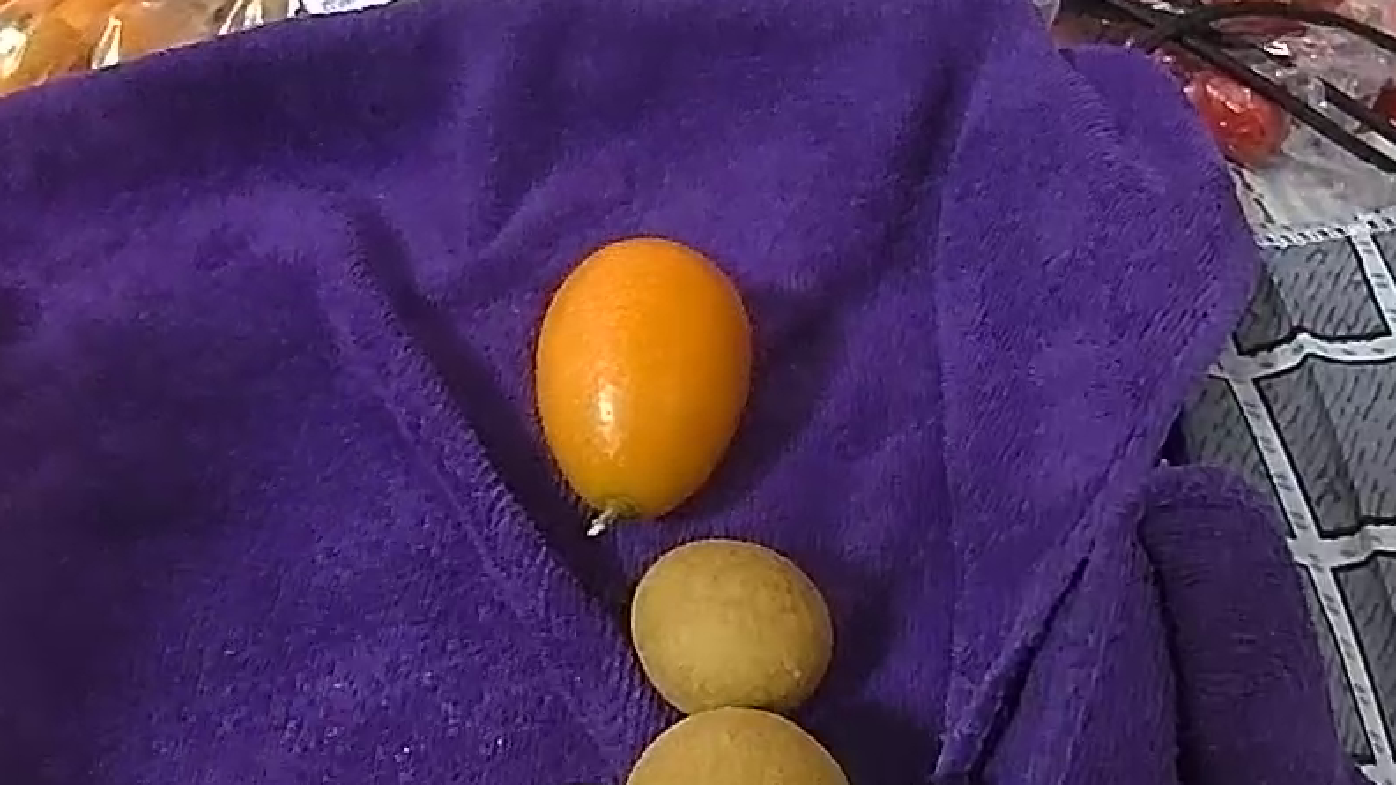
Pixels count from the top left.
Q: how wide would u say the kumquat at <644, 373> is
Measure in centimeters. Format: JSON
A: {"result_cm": 3.2}
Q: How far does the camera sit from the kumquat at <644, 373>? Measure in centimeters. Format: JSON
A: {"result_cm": 14.5}
